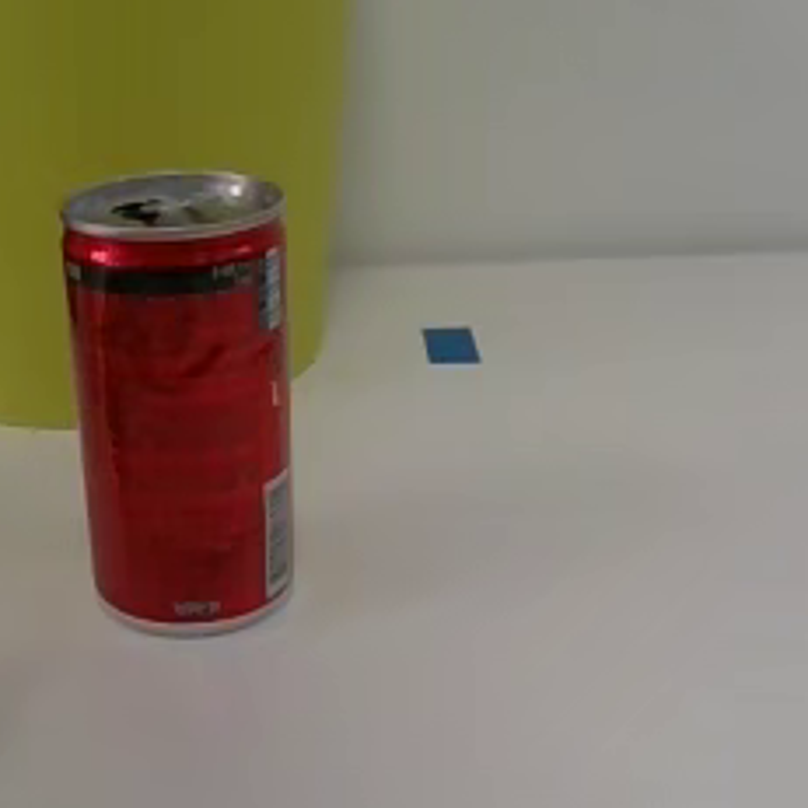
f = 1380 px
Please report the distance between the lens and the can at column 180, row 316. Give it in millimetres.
301 mm

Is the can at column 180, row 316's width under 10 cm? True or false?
True

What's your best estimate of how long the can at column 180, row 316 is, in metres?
0.112 m

